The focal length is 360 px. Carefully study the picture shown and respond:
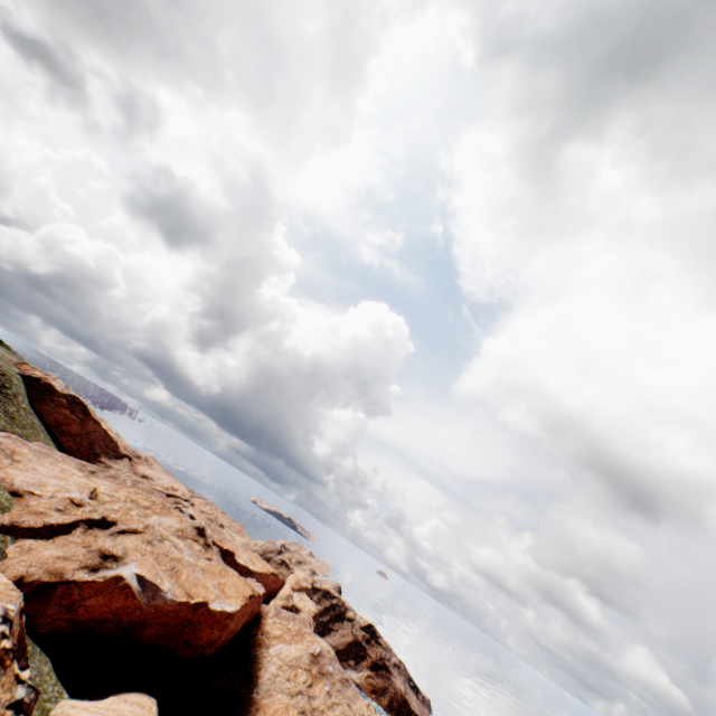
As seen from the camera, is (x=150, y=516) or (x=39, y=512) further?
(x=150, y=516)

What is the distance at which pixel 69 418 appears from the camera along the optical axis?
6619 cm

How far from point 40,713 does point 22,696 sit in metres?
10.00

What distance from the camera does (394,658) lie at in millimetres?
78625

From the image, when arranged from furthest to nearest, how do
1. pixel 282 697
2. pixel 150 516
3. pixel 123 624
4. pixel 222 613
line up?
1. pixel 150 516
2. pixel 282 697
3. pixel 222 613
4. pixel 123 624

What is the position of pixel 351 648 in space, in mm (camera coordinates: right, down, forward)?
(-1331, 62797, 77438)

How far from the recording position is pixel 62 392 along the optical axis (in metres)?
66.0

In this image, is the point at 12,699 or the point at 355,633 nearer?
the point at 12,699

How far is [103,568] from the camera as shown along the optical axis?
3281 centimetres

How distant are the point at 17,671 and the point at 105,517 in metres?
27.7

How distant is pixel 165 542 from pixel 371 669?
57.2 meters

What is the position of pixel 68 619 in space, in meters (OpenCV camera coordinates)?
(-23.81, 21.50, 29.47)

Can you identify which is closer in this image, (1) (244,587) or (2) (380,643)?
(1) (244,587)

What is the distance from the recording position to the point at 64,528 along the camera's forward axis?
36688mm

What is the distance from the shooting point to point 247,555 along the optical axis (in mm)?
76375

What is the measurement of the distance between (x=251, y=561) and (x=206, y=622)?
3754cm

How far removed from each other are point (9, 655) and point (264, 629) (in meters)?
49.6

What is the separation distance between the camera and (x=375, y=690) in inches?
2832

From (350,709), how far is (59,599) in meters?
38.5

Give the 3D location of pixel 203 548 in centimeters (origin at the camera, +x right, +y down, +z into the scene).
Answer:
(-2487, 3062, 5747)

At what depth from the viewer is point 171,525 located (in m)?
58.2

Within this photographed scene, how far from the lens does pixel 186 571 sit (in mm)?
44188

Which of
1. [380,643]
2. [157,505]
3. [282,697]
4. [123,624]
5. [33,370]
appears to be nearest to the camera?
[123,624]
